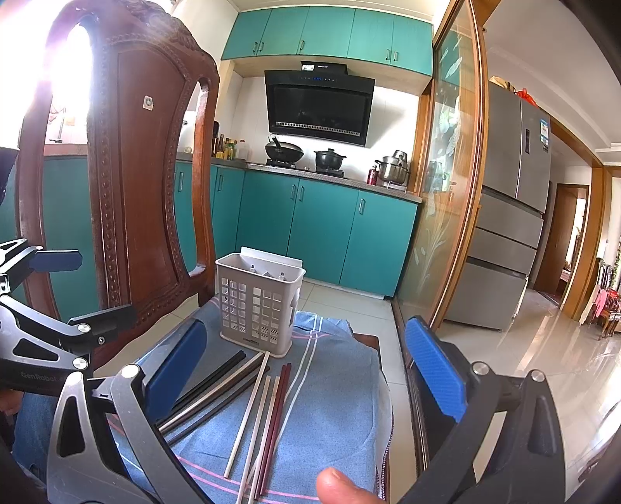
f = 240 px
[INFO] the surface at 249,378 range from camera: 33.5 cm
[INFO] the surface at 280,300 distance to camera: 36.4 cm
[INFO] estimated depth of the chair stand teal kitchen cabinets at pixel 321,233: 167.4 cm
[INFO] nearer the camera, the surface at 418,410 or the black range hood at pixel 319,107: the surface at 418,410
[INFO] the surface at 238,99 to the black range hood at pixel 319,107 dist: 89.4 cm
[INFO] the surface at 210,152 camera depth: 44.7 cm
